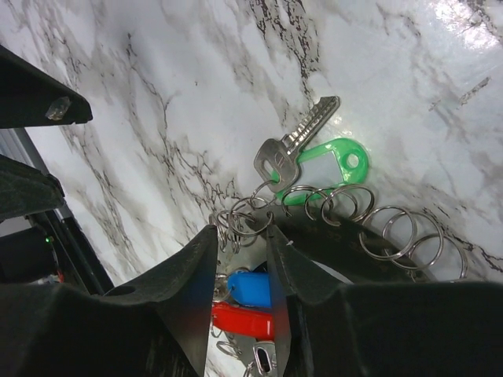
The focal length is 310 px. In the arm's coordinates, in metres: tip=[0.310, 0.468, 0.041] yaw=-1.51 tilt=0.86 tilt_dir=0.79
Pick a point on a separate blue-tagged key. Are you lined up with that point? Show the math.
Separate blue-tagged key: at (248, 287)
Where the gripper would land, going straight down: (264, 218)
Offset right in the image ~ -0.004 m
Offset up in the image ~ -0.039 m
Image right, in the arm's axes = (cos(yaw), sin(yaw)) = (cos(-1.51), sin(-1.51)) = (0.061, -0.998)
Image up, in the arm's axes = (-sin(yaw), cos(yaw)) = (0.998, 0.061)
Move = offset right * image right + offset up * image up = -0.004 * (0.061, -0.998) + (-0.039) * (0.998, 0.061) = (-0.039, 0.002) m
Goal = tip + move = (0.310, 0.468) + (-0.039, 0.002) = (0.271, 0.470) m
Distance to move = sqrt((-0.039)**2 + 0.002**2) = 0.039 m
Lined up (within 0.02 m)? 0.039 >= 0.02, so no
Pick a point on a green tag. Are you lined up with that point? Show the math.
Green tag: at (338, 162)
Where the gripper would land, going straight down: (264, 218)
Offset right in the image ~ 0.039 m
Offset up in the image ~ 0.034 m
Image right, in the arm's axes = (cos(yaw), sin(yaw)) = (cos(-1.51), sin(-1.51)) = (0.061, -0.998)
Image up, in the arm's axes = (-sin(yaw), cos(yaw)) = (0.998, 0.061)
Move = offset right * image right + offset up * image up = 0.039 * (0.061, -0.998) + 0.034 * (0.998, 0.061) = (0.036, -0.037) m
Goal = tip + move = (0.310, 0.468) + (0.036, -0.037) = (0.346, 0.431) m
Distance to move = sqrt(0.036**2 + (-0.037)**2) = 0.052 m
Lined up (within 0.02 m)? 0.052 >= 0.02, so no
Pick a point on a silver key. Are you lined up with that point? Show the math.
Silver key: at (280, 153)
Where the gripper would land, going straight down: (264, 218)
Offset right in the image ~ 0.009 m
Offset up in the image ~ 0.036 m
Image right, in the arm's axes = (cos(yaw), sin(yaw)) = (cos(-1.51), sin(-1.51)) = (0.061, -0.998)
Image up, in the arm's axes = (-sin(yaw), cos(yaw)) = (0.998, 0.061)
Move = offset right * image right + offset up * image up = 0.009 * (0.061, -0.998) + 0.036 * (0.998, 0.061) = (0.036, -0.007) m
Goal = tip + move = (0.310, 0.468) + (0.036, -0.007) = (0.346, 0.461) m
Distance to move = sqrt(0.036**2 + (-0.007)**2) = 0.037 m
Lined up (within 0.02 m)? 0.037 >= 0.02, so no
